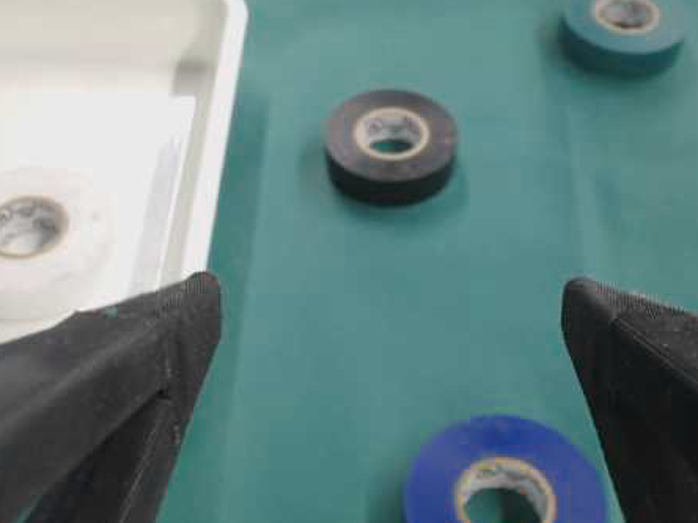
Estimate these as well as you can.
**Question:** What is the depth value of the point at 192,457? Reply in plain English.
**Answer:** It's 15.7 in away.

**Question:** What is the depth value of the point at 302,316? Reply in plain English.
**Answer:** Around 17.6 in.

**Question:** Which is closer to where the photo was taken from, the point at 569,487 or the point at 102,131? Reply in plain English.
**Answer:** That would be the point at 569,487.

